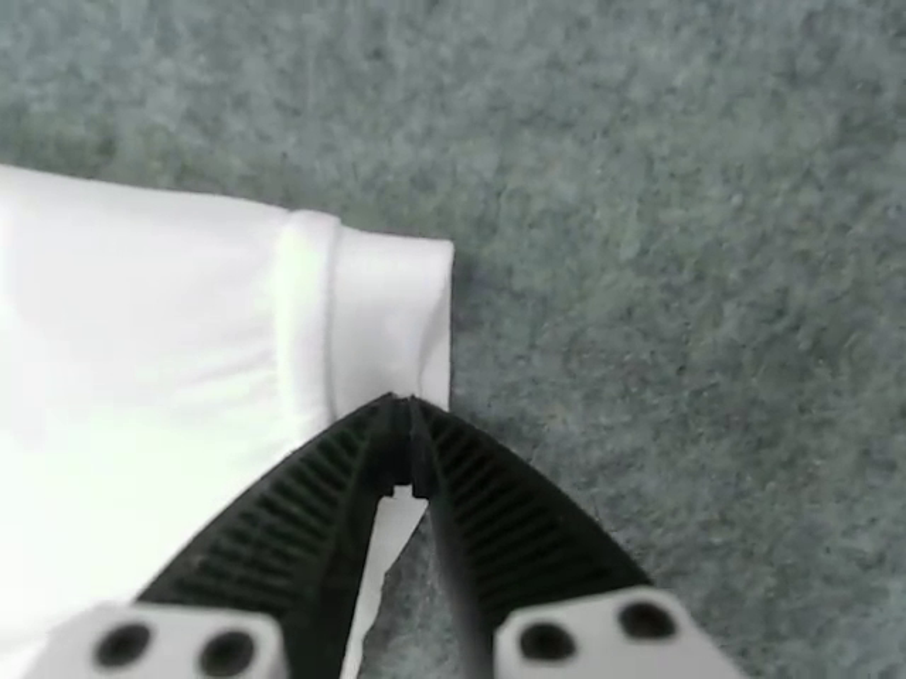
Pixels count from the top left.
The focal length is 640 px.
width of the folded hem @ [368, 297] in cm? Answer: 2.1 centimetres
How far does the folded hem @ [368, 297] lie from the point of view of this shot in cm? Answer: 11.0 centimetres
